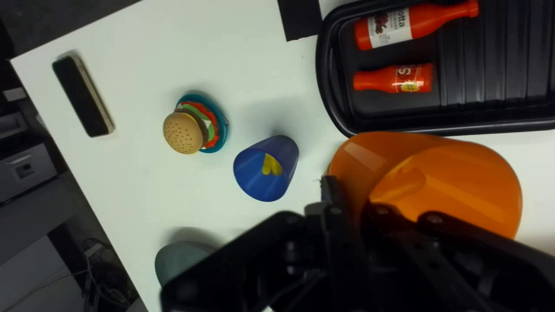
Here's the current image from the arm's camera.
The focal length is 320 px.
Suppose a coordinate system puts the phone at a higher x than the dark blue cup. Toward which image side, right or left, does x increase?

Left

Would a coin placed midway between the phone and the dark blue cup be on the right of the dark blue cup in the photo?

No

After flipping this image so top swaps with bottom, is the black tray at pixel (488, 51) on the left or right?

Right

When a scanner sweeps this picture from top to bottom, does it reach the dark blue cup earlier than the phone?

No

